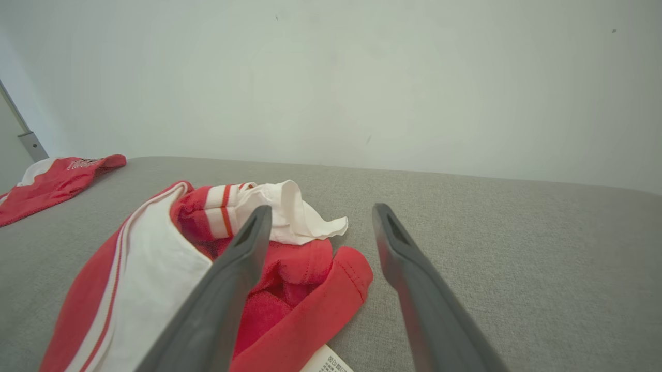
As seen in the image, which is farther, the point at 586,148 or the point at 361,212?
the point at 586,148

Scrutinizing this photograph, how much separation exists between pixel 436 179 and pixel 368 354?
0.286 metres

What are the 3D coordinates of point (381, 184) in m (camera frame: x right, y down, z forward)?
(0.072, -0.031, 0.379)

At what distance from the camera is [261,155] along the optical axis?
0.681 metres

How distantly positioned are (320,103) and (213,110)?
0.981 ft

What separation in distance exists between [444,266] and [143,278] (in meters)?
0.245

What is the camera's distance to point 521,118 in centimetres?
47.4

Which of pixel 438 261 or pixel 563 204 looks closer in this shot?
pixel 438 261

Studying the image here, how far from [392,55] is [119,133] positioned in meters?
0.864

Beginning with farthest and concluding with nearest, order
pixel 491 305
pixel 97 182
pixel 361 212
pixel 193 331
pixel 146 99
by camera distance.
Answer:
pixel 146 99 → pixel 97 182 → pixel 361 212 → pixel 491 305 → pixel 193 331

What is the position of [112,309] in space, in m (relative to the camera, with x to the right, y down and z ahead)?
(-0.163, 0.078, 0.179)

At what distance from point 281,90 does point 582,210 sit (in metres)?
0.577

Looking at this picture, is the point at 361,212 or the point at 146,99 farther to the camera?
the point at 146,99

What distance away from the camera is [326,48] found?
512 mm

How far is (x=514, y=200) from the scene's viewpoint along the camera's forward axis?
1.061 ft

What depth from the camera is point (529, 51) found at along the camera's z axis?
1.390ft

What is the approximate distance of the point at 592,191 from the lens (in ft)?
1.136

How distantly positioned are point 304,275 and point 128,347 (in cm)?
13.3

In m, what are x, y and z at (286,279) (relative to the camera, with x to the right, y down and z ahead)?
(-0.036, 0.057, 0.194)

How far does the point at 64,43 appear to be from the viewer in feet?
2.238

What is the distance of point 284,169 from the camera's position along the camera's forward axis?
45.0 cm

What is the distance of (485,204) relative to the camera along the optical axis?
318 mm

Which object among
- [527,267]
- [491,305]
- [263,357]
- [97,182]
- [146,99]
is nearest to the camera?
[263,357]
